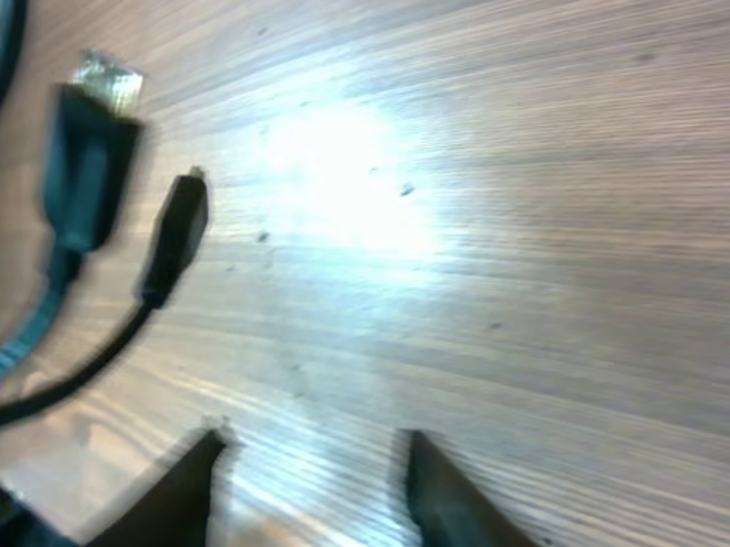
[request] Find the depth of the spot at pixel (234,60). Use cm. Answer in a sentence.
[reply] Looking through the camera, the spot at pixel (234,60) is about 43.3 cm away.
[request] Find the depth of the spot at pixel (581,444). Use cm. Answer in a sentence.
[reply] Looking through the camera, the spot at pixel (581,444) is about 28.4 cm away.
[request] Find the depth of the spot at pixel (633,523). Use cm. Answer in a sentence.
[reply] Looking through the camera, the spot at pixel (633,523) is about 27.1 cm away.
